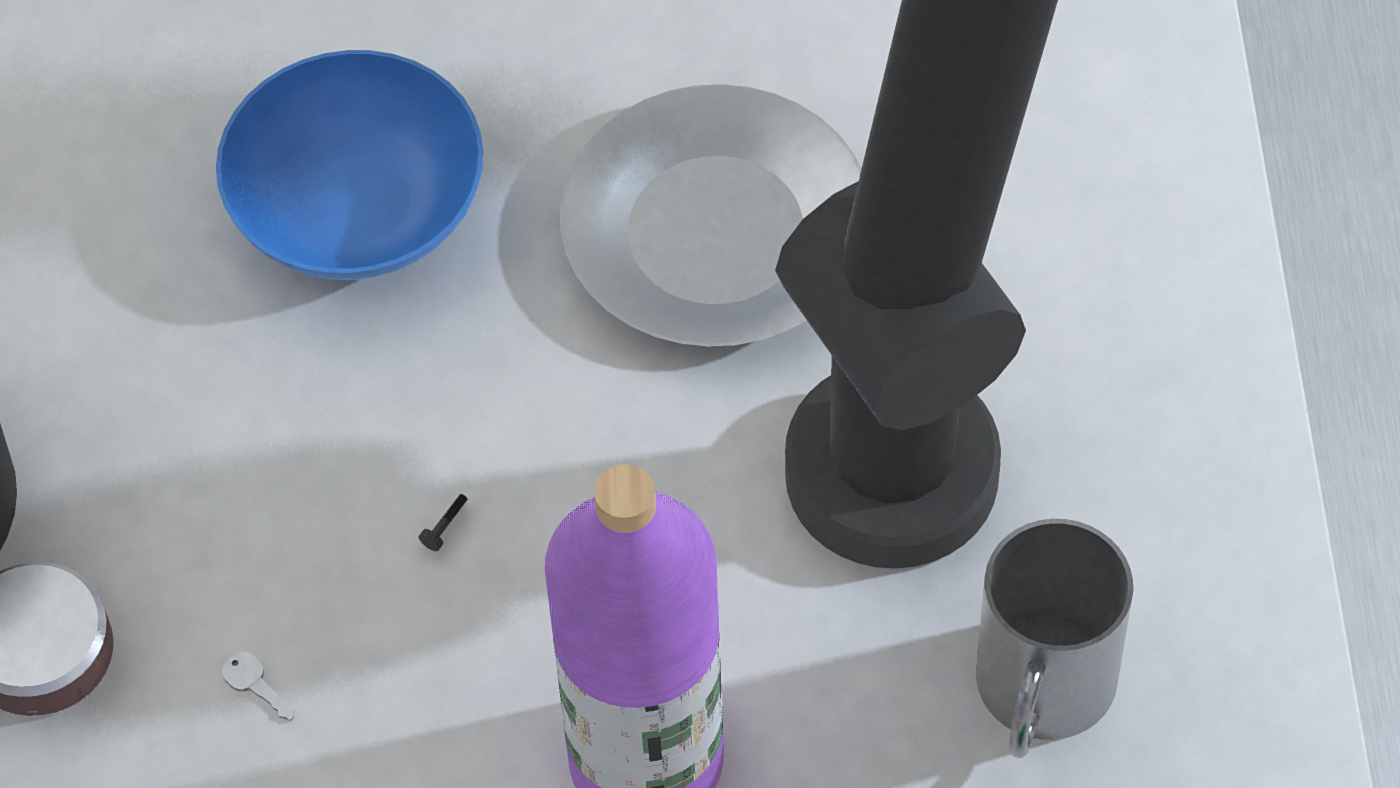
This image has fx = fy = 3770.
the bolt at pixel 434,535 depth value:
7.2 ft
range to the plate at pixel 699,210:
7.6 ft
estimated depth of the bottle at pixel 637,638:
6.2 ft
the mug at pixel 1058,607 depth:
7.1 ft
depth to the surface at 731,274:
7.5 ft
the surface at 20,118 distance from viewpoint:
7.7 ft
